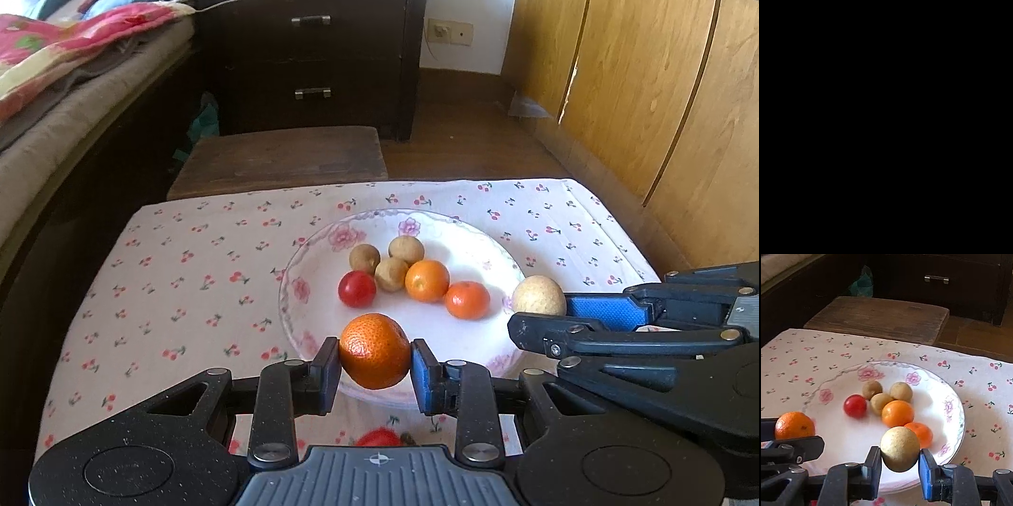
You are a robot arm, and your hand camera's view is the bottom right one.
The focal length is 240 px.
the spot at pixel 978,354 further than 70 inches from cam
Reply YES or NO. NO
Which of the spot at pixel 833,409 or the round tan fruit at 899,449 is the shorter distance from the camera? Answer in a sentence. Comparing the spot at pixel 833,409 and the round tan fruit at 899,449, the smaller distance from the camera belongs to the round tan fruit at 899,449.
how far apart the round tan fruit at 899,449 and the spot at pixel 833,409
Round it. Answer in a sentence. The estimated distance from the spot at pixel 833,409 to the round tan fruit at 899,449 is 7 inches.
How far back from the lens is the spot at pixel 989,490? Round it. Answer in a sentence. From the viewpoint of this photo, the spot at pixel 989,490 is 3 inches away.
Given the spot at pixel 917,451 and the spot at pixel 912,493, return the one closer to the camera. Answer in a sentence. Of the spot at pixel 917,451 and the spot at pixel 912,493, the lower depth value goes to the spot at pixel 917,451.
Please report the distance between the lens and the spot at pixel 876,325. Round it. Answer in a sentence. The range from the camera to the spot at pixel 876,325 is 18 inches.
How much distance separates the camera from the spot at pixel 896,490? Round it. Answer in a sentence. The distance between the lens and the spot at pixel 896,490 is 8 inches.
